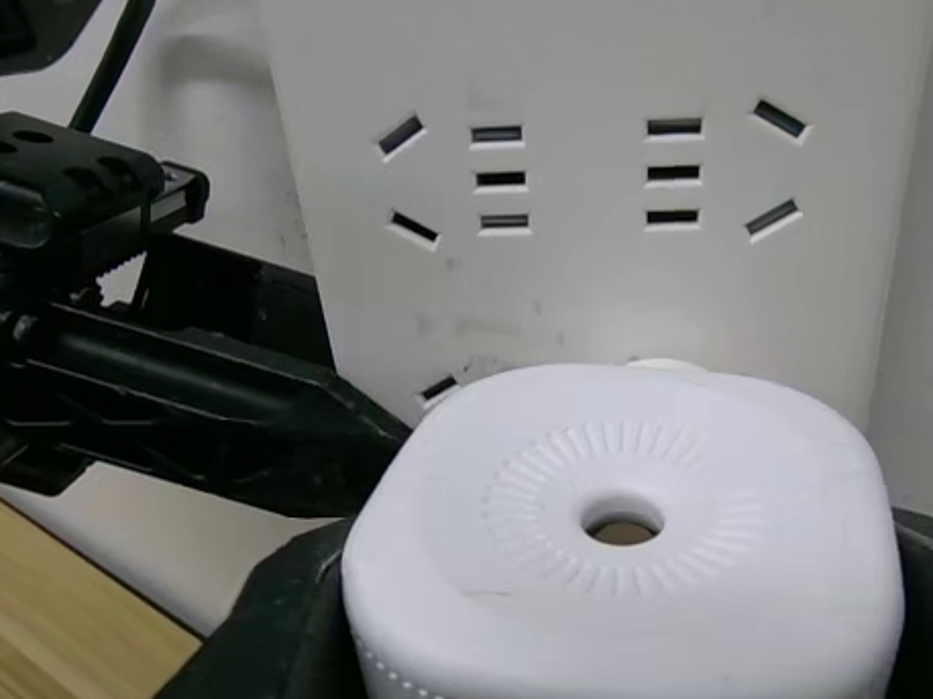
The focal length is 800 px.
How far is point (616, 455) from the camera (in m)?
0.093
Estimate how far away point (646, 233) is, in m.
0.112
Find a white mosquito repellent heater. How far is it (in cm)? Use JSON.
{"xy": [624, 638], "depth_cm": 6.9}
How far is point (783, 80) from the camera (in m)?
0.099
